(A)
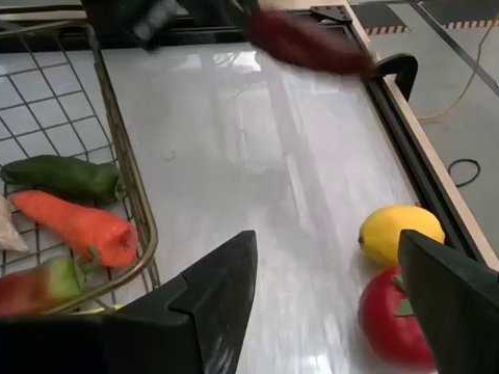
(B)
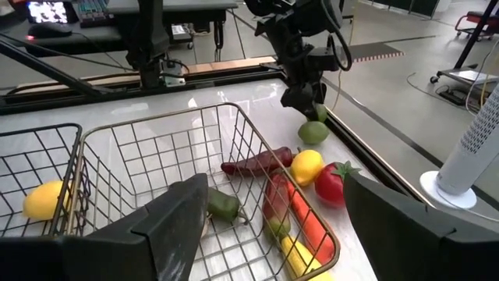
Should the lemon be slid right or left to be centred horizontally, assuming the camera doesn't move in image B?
Right
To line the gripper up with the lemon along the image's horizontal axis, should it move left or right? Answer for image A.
Right
